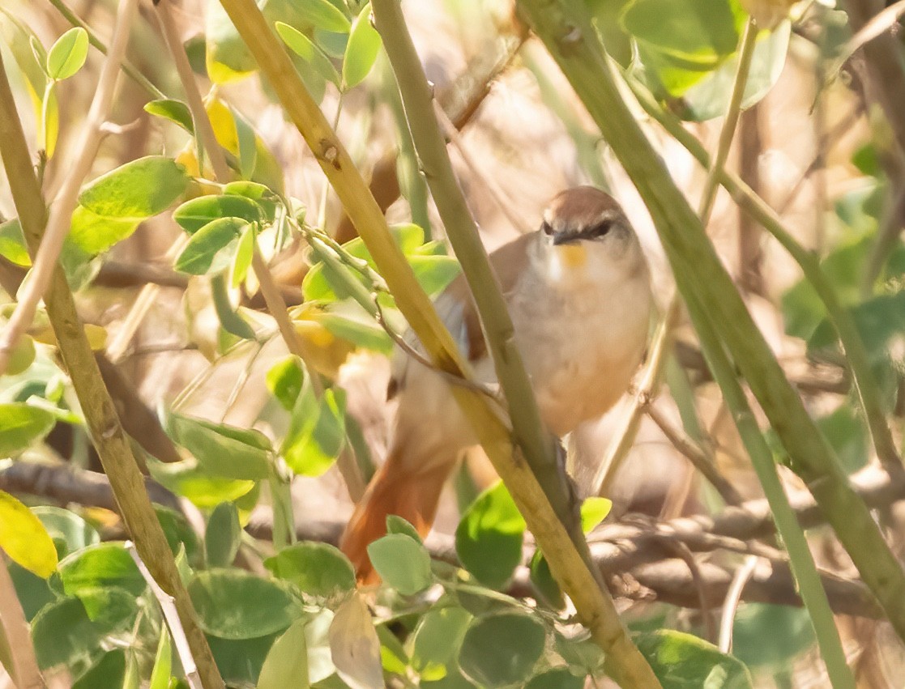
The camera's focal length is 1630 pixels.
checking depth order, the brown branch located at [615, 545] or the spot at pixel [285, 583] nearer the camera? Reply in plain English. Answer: Of the brown branch located at [615, 545] and the spot at pixel [285, 583], the one in front from the camera's view is the spot at pixel [285, 583].
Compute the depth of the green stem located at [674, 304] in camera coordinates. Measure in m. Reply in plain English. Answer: The range from the camera to the green stem located at [674, 304] is 0.460 m.
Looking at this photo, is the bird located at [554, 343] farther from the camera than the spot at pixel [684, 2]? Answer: yes
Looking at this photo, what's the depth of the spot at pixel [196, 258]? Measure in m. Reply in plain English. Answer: The scene depth at the spot at pixel [196, 258] is 0.390 m.
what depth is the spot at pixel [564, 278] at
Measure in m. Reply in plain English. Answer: The spot at pixel [564, 278] has a depth from the camera of 0.559 m.
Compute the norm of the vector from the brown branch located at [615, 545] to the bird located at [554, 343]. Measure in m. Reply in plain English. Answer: Taking depth into account, the brown branch located at [615, 545] and the bird located at [554, 343] are 0.094 m apart.
